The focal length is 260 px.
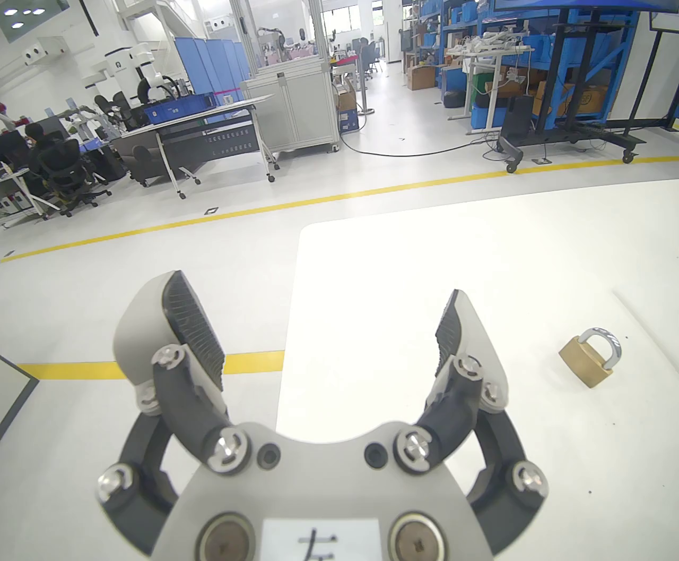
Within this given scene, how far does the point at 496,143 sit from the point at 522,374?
2853 mm

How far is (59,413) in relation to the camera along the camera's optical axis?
3.854 ft

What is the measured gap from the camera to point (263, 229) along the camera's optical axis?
208.5 centimetres

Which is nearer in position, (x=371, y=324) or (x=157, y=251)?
(x=371, y=324)

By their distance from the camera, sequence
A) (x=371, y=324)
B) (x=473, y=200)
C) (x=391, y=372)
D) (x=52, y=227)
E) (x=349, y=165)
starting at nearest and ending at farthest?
(x=391, y=372) < (x=371, y=324) < (x=473, y=200) < (x=349, y=165) < (x=52, y=227)

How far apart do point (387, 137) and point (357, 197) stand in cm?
153.9

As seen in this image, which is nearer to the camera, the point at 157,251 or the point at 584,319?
the point at 584,319

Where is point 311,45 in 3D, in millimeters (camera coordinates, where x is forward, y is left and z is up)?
(2628, 209, 2565)

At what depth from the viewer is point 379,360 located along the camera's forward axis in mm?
302

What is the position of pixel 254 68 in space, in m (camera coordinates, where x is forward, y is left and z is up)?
(2.640, 0.830, 2.315)

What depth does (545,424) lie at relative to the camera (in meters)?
0.229

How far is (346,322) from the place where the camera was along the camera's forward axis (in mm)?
348

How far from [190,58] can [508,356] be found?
671.2 centimetres

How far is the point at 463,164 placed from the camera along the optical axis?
2.287 m

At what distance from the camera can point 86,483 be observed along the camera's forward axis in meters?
0.935

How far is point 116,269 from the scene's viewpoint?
2063 mm

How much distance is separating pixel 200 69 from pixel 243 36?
326.2 centimetres
